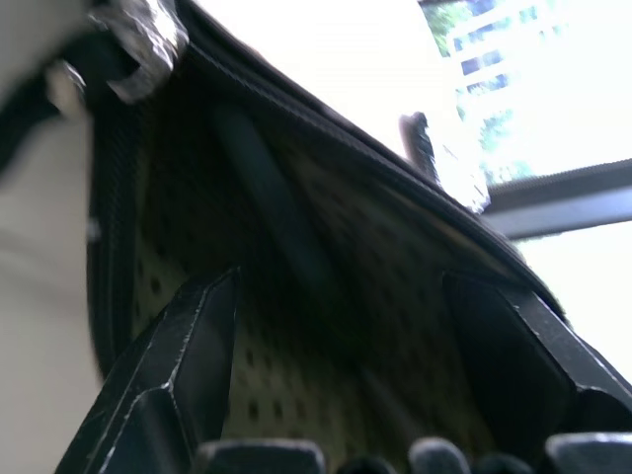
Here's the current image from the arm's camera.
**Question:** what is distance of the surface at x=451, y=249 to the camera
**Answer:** around 8.7 centimeters

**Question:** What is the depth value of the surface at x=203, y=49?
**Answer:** around 7.6 centimeters

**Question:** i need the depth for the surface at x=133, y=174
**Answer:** around 8.3 centimeters

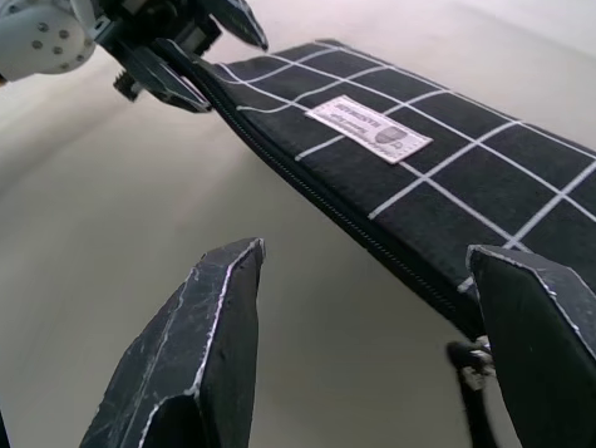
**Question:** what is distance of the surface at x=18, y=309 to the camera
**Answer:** around 27.3 centimeters

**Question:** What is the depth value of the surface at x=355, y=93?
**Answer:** around 24.3 centimeters

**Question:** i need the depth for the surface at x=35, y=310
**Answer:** around 26.9 centimeters

